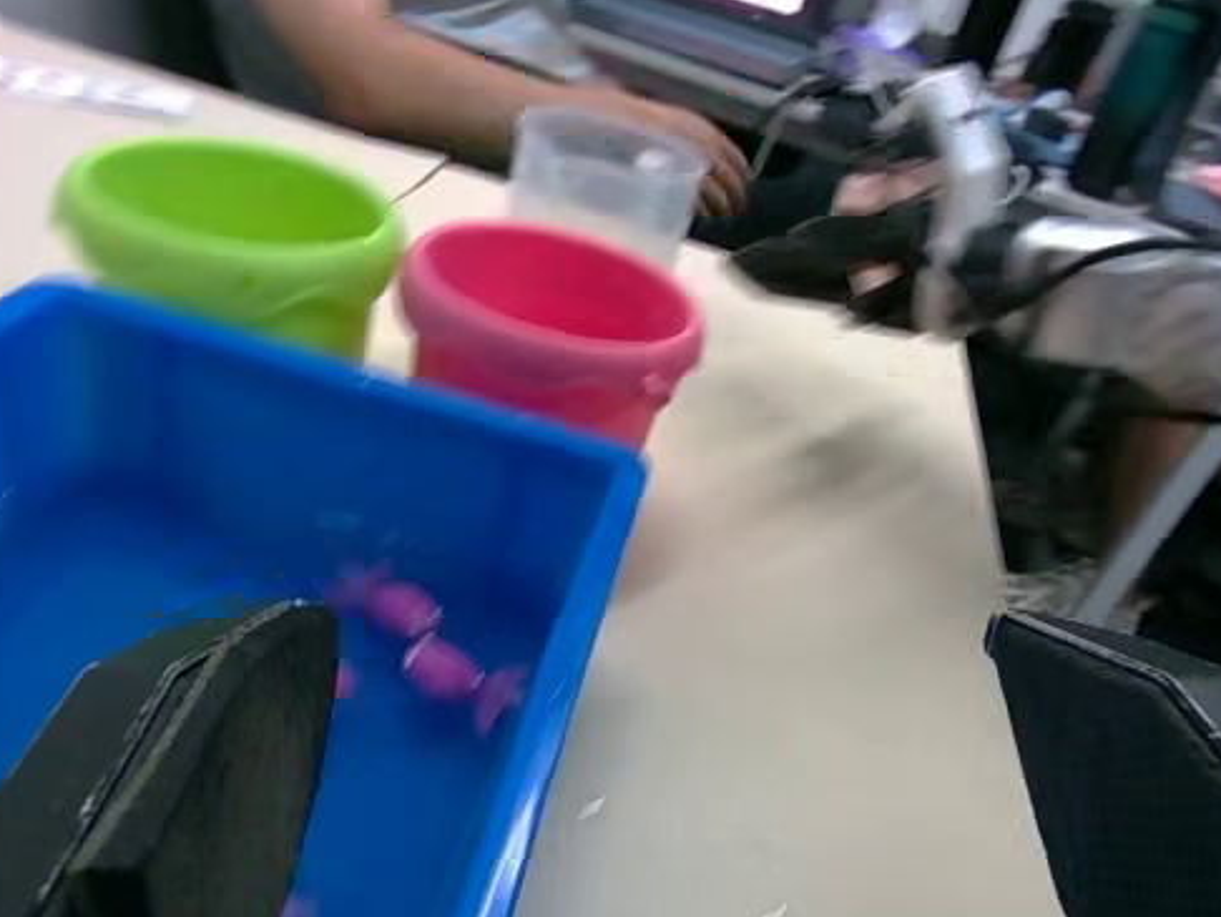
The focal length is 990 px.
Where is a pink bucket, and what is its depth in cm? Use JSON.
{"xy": [609, 363], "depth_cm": 32.1}
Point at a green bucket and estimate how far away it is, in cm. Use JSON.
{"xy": [270, 262], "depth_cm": 31.0}
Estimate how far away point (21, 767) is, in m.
0.062
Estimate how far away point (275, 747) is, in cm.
8.0
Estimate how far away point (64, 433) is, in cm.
30.2
